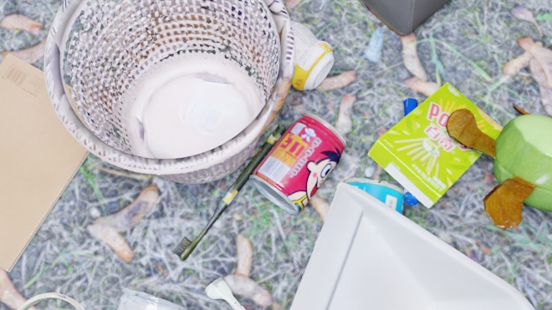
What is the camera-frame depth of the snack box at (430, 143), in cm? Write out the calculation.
Opposite edges: (472, 102), (397, 182)
Actual size across the view ≈ 11.6 cm
Size in the image = √((472 − 397)² + (182 − 102)²) = 110 px
Focal length ≈ 770 px
Distance = focal length × actual size / size in the image = 770 × 11.6 / 110 = 81.2 cm
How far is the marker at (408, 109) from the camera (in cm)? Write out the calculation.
Opposite edges: (410, 97), (410, 206)
Actual size across the view ≈ 11.6 cm
Size in the image = 206 − 97 = 109 px
Distance = focal length × actual size / size in the image = 770 × 11.6 / 109 = 81.9 cm
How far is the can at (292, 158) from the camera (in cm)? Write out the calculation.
Opposite edges: (330, 125), (271, 201)
Actual size across the view ≈ 10.3 cm
Size in the image = √((330 − 271)² + (201 − 125)²) = 96 px
Distance = focal length × actual size / size in the image = 770 × 10.3 / 96 = 82.6 cm
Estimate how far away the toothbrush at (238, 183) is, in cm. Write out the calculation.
Opposite edges: (286, 127), (178, 257)
Actual size across the view ≈ 18.5 cm
Size in the image = √((286 − 178)² + (257 − 127)²) = 169 px
Distance = focal length × actual size / size in the image = 770 × 18.5 / 169 = 84.3 cm
